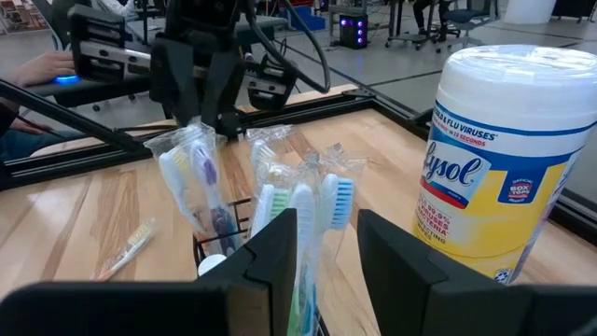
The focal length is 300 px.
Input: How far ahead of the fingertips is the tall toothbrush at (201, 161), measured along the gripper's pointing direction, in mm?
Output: 85 mm
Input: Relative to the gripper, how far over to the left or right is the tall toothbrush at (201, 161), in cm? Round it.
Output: left: 7 cm
